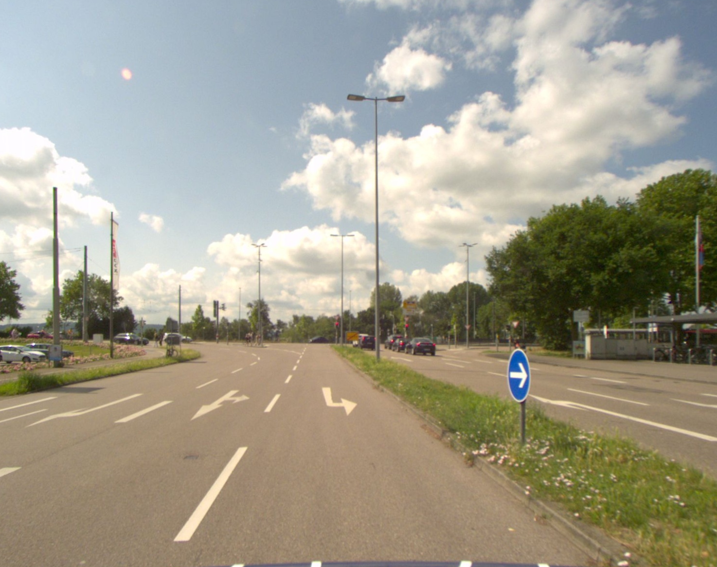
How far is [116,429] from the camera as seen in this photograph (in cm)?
800

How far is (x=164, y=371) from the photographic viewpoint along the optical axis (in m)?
22.7

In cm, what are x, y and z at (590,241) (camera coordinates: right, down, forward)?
(1462, -246, 3062)

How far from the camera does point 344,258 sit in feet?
159

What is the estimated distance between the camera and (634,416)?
935 cm

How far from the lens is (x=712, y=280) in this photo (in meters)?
51.1

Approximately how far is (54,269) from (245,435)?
851 inches

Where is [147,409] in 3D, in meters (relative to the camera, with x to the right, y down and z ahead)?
(-5.30, 3.12, 10.23)

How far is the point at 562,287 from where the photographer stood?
31.8 m

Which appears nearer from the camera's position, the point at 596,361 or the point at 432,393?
the point at 432,393

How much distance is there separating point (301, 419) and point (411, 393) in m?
3.54

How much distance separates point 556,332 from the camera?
54181 millimetres

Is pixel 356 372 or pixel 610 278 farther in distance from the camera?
pixel 610 278

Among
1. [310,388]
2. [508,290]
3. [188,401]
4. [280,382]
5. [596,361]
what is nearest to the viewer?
[188,401]

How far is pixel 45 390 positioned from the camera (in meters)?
14.3

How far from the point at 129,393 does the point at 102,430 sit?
653cm

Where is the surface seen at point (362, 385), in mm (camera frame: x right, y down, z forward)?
(39, 3434, 14543)

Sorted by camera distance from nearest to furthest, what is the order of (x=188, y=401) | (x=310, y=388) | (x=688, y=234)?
(x=188, y=401), (x=310, y=388), (x=688, y=234)

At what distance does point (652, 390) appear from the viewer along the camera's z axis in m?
14.8

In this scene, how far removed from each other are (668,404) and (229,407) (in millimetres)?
10853

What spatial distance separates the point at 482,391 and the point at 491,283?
25220mm

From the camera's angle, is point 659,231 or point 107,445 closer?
point 107,445

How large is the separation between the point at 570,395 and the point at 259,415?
27.8 ft
